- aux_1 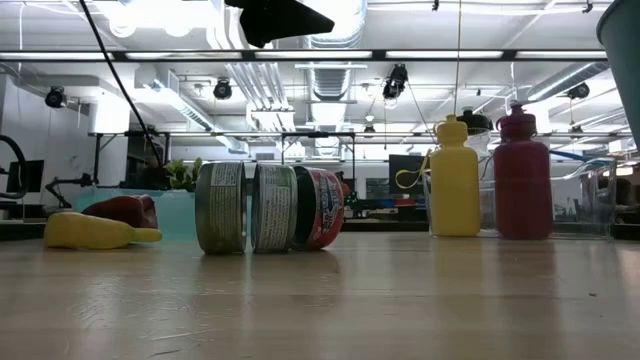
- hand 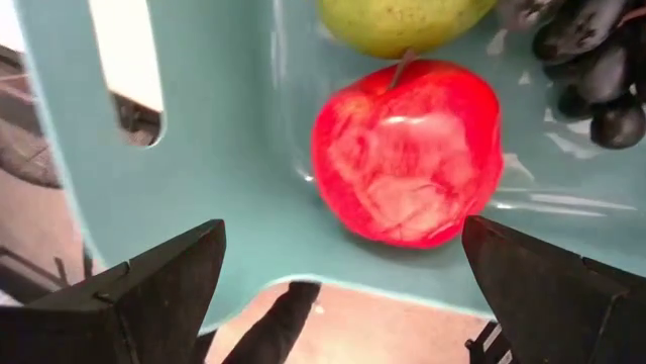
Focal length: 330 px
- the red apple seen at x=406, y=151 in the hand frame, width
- about 7.6 centimeters
